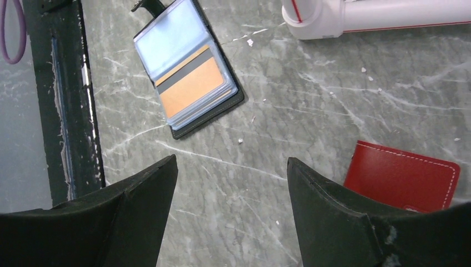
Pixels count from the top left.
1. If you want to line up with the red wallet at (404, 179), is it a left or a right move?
right
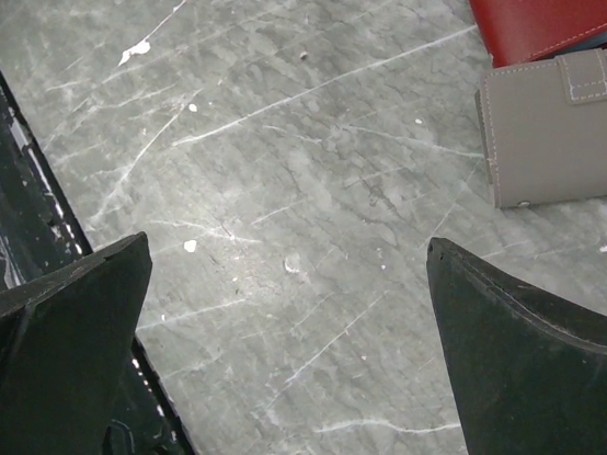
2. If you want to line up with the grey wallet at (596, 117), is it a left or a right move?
right
